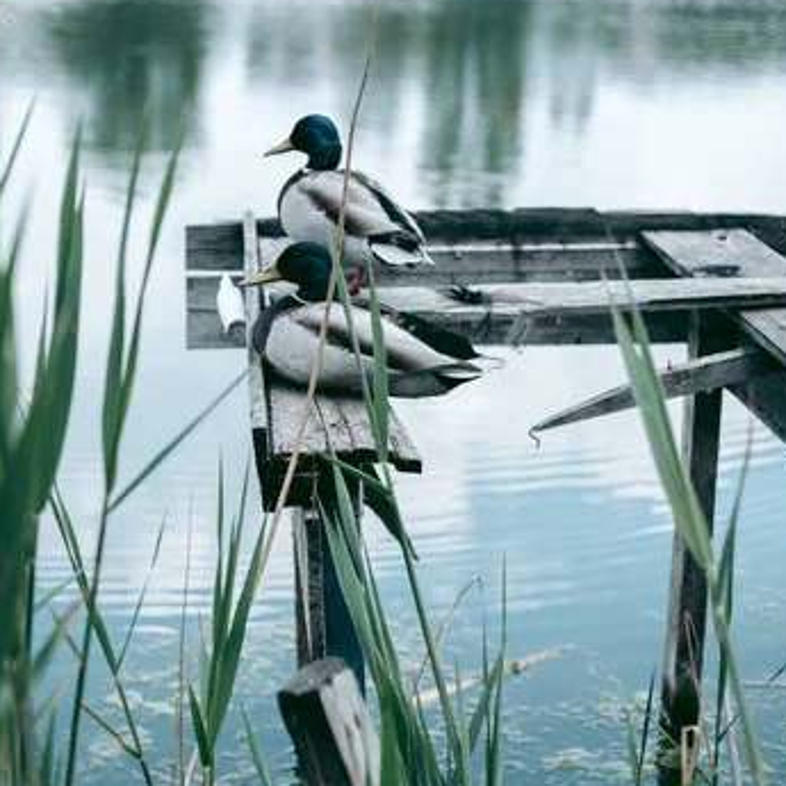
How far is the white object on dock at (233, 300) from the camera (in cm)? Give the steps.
Edges: (224, 273), (235, 329)
True span ≈ 13.0 cm
Apparent span = sqrt((235 - 224)^2 + (329 - 273)^2) = 57 px
Focal length ≈ 1540 px
Depth = focal length * true span / apparent span = 1540 * 13.0 / 57 = 351.2 cm
